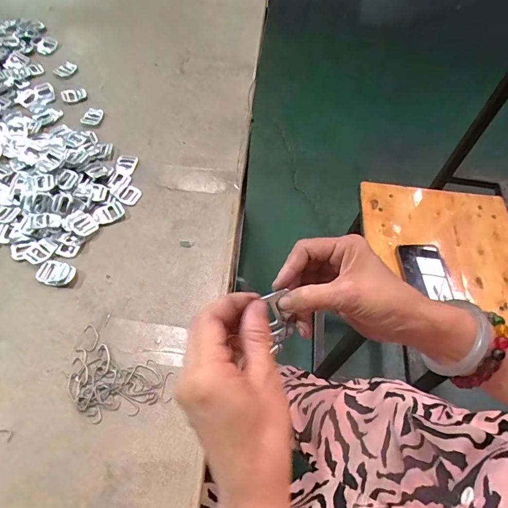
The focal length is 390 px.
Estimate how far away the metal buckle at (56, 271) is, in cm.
46.7
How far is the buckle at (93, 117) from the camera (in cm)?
61.8
